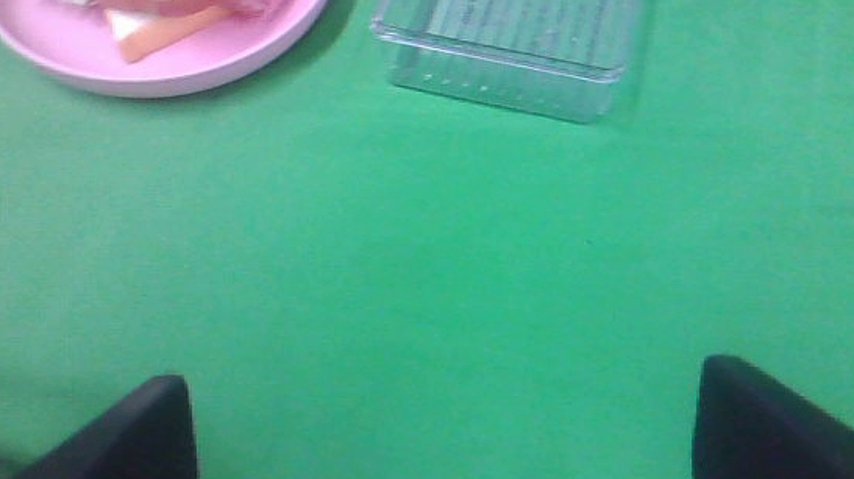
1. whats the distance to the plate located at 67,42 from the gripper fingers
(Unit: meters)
I'd put it at 0.407 meters.
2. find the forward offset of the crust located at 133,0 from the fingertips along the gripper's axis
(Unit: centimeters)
33.3 centimeters in the pointing direction.
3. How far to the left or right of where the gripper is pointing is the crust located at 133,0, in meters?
Estimate: 0.153 meters to the left.
